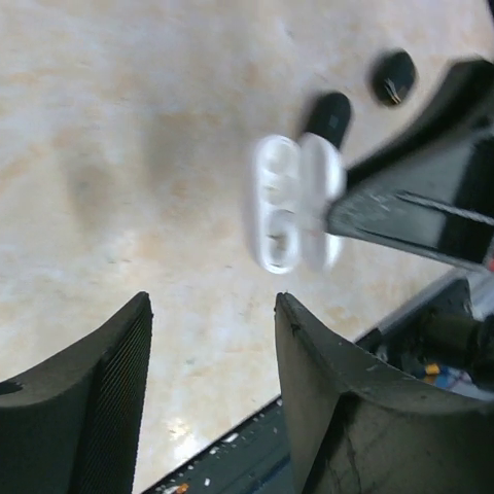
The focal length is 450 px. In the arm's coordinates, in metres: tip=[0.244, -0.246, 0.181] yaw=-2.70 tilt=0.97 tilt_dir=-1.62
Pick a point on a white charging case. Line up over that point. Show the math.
White charging case: at (298, 174)
Going straight down, the gripper lands at: (66, 264)
Offset right in the image ≈ 0.068 m
Offset up in the image ≈ 0.051 m
Image right, in the arm's axes = (cos(yaw), sin(yaw)) = (cos(-2.70), sin(-2.70)) = (-0.904, -0.427)
Image up, in the arm's axes = (-sin(yaw), cos(yaw)) = (0.427, -0.904)
Move = offset right × image right + offset up × image up = 0.068 × (-0.904, -0.427) + 0.051 × (0.427, -0.904) = (-0.040, -0.075) m
Goal = tip + move = (0.244, -0.246) + (-0.040, -0.075) = (0.204, -0.321) m
Length of the move = √((-0.040)² + (-0.075)²) = 0.085 m
Lined up before the move (within 0.02 m)? 0.085 ≥ 0.02, so no
